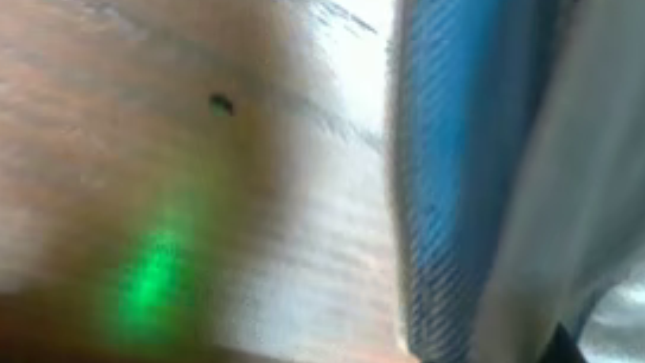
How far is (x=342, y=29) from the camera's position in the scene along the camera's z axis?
103 millimetres

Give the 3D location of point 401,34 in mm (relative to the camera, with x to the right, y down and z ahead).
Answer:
(10, -19, 100)

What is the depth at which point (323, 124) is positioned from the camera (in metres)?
0.119

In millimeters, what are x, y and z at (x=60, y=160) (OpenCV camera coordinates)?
(-40, -4, 134)

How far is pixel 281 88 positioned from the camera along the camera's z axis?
11.4 cm

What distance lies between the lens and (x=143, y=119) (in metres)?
0.123

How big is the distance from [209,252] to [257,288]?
0.54 inches

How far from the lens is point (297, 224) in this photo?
14.0 cm

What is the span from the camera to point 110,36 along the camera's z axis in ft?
0.363

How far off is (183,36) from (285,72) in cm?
1.4

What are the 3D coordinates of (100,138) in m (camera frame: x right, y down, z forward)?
(-0.033, -0.007, 0.128)

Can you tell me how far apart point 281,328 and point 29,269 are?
4.8 centimetres

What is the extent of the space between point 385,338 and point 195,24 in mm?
89

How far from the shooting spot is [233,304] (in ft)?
0.542

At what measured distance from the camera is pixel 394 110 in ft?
0.366

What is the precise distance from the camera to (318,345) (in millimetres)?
176
